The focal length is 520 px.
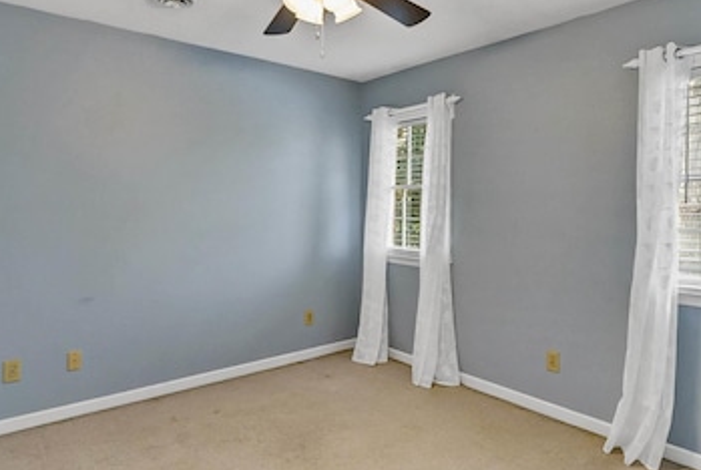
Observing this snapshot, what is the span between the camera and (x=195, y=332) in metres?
3.73

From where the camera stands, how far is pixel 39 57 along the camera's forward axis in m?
3.01

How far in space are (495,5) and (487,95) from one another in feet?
2.64

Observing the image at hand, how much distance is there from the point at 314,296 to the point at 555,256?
203cm

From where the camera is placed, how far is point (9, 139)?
295 cm

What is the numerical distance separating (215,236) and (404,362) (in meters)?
1.81

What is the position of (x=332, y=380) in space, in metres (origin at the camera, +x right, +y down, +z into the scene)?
(-0.13, 1.06, 3.85)

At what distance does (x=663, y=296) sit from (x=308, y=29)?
2.55 metres

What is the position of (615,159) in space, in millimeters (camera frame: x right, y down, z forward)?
(1491, -428, 2824)

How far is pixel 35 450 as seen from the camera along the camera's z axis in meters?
2.79

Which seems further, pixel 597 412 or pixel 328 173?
pixel 328 173

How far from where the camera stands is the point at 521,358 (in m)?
3.36

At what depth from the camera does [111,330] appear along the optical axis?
11.1ft

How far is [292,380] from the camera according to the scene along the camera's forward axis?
12.6 feet

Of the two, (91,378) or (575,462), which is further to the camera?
(91,378)

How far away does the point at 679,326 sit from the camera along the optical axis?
256cm

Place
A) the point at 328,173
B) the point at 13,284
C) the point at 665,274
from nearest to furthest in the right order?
1. the point at 665,274
2. the point at 13,284
3. the point at 328,173

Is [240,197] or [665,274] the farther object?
[240,197]

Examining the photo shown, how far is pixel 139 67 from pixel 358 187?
6.63 ft

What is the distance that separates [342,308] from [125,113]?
233 cm

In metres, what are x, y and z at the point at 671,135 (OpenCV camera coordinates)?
(1.60, -0.50, 2.49)

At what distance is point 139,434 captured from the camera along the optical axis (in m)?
2.97

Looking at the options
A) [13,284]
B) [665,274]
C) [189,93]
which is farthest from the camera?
[189,93]
